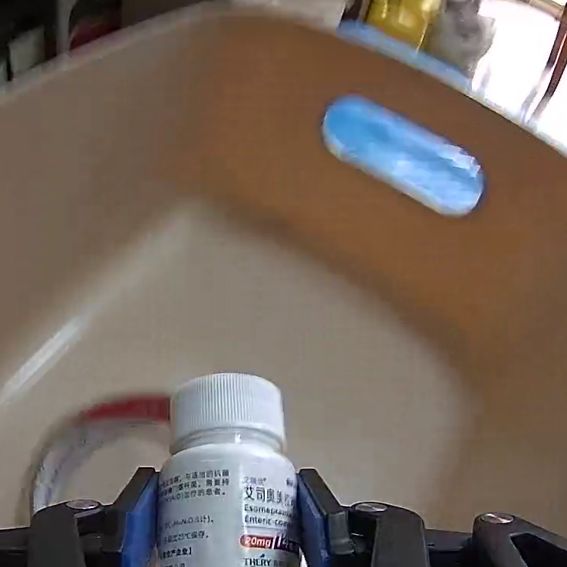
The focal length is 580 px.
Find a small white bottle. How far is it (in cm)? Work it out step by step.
Position in the image: (227, 486)
Endpoints: (158, 497), (295, 497)
Size in pixels = 295 − 158 = 137 px
True size ≈ 3.0 cm
Depth = focal length × true size ÷ size in pixels = 580 × 3.0 ÷ 137 = 12.7 cm
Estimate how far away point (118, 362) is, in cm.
25.0
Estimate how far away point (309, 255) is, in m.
0.297
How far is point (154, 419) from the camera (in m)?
0.230
